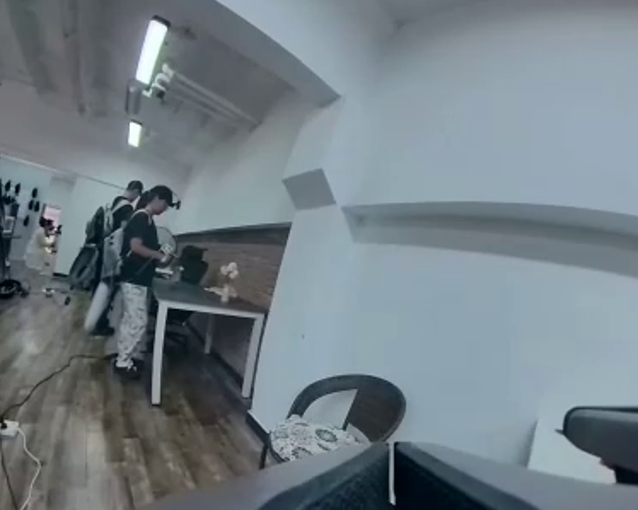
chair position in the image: (x=355, y=405)
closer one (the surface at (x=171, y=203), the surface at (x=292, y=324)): The surface at (x=292, y=324).
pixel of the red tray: Red tray not visible.
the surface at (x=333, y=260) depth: 1.45m.
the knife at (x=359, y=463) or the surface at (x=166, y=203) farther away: Can't see any knife.
